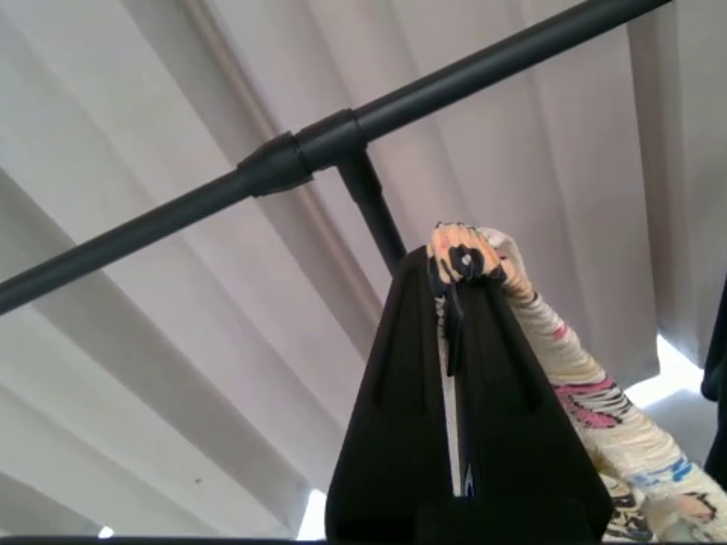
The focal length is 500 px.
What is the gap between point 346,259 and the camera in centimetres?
92.6

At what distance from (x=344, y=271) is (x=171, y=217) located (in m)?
0.562

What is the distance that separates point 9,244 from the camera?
0.749 metres

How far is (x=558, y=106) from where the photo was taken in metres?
0.728

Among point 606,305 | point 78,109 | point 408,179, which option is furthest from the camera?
point 606,305

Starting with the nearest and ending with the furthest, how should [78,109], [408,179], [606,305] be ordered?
[78,109], [408,179], [606,305]

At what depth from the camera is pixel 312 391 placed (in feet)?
3.484

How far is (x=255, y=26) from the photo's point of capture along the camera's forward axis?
0.647 metres

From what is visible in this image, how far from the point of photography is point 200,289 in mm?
859

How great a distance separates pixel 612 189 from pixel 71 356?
97.6cm

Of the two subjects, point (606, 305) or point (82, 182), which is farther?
point (606, 305)

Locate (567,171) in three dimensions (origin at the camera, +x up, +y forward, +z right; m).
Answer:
(0.167, 0.797, 0.338)

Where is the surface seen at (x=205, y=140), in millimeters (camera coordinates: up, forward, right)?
(184, 696, -218)

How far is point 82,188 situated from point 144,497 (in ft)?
2.472

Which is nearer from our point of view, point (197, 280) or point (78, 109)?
point (78, 109)

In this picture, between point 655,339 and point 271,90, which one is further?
point 655,339

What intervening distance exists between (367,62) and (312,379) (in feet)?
2.087

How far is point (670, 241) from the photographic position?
0.963m

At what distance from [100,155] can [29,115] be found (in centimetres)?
8.8

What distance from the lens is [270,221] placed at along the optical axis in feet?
2.624

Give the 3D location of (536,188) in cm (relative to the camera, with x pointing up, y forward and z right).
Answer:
(14.2, 81.1, 29.2)

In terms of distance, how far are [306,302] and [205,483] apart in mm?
533

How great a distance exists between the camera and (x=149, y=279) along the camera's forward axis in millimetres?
827
